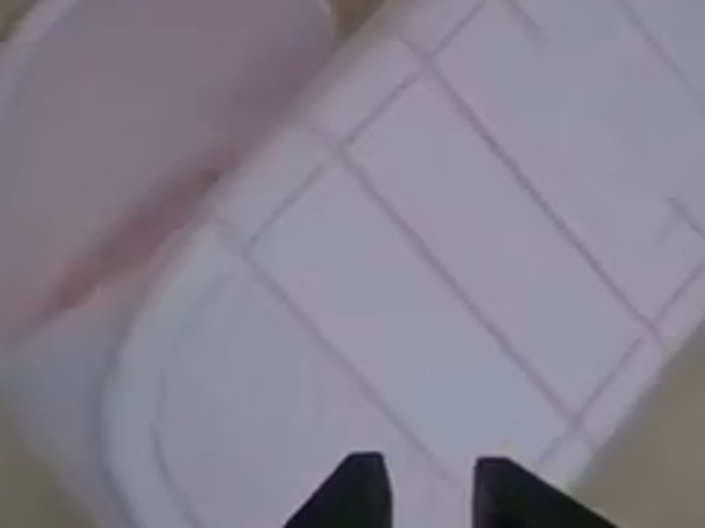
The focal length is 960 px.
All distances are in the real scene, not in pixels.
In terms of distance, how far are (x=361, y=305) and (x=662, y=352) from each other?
69 millimetres

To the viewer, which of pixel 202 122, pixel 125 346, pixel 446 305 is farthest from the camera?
pixel 202 122

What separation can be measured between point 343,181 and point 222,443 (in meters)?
0.049

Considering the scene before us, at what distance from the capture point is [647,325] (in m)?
0.191

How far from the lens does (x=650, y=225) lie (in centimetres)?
19.6

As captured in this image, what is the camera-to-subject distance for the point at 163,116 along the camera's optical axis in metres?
0.191

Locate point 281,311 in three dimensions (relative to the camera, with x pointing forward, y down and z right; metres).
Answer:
(0.157, 0.008, -0.012)

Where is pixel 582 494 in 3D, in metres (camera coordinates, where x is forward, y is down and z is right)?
(0.296, 0.072, 0.072)

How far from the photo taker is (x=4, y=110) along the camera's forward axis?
0.182 meters

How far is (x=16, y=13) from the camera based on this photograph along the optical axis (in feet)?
0.671

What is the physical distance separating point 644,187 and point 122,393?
114 millimetres

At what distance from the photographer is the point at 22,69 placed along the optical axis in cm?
18.2

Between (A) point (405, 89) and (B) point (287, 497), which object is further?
(A) point (405, 89)

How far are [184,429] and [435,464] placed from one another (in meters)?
0.045

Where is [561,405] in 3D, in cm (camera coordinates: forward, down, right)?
(17.8, 2.7, 3.9)

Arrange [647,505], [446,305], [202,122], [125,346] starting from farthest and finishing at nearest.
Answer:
[647,505]
[202,122]
[446,305]
[125,346]

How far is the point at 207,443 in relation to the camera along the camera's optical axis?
0.486ft

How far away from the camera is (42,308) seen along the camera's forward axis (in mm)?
187

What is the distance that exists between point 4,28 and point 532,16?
10.9 centimetres

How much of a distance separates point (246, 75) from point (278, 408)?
0.076 meters

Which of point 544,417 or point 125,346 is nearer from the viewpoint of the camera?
point 125,346

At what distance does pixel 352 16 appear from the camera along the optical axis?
238mm

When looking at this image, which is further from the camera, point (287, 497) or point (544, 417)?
point (544, 417)
